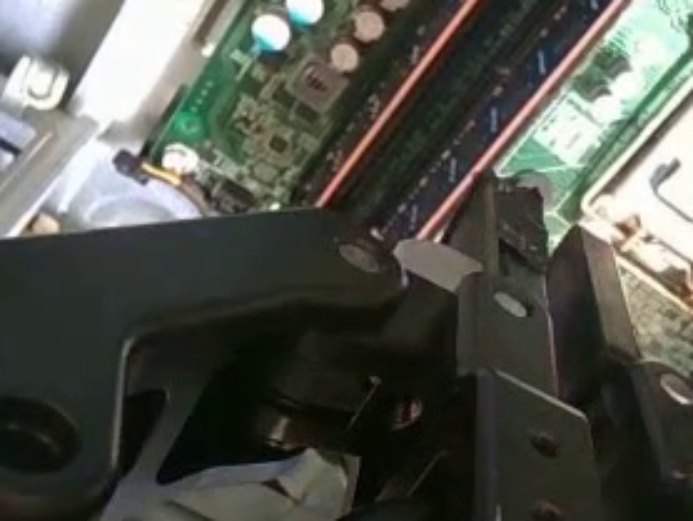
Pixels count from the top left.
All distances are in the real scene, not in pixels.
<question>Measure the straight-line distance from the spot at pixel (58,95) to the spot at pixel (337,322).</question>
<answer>Straight line: 0.151 m.</answer>
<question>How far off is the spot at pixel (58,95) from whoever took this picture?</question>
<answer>I'd estimate 0.235 m.</answer>
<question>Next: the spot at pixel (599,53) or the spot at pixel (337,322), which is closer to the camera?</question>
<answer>Pretty sure it's the spot at pixel (337,322).</answer>
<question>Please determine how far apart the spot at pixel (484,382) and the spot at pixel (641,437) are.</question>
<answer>0.024 m or so.</answer>
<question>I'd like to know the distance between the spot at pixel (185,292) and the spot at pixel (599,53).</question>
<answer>Straight line: 0.157 m.</answer>
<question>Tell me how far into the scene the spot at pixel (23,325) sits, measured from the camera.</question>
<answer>Roughly 0.081 m from the viewpoint.</answer>
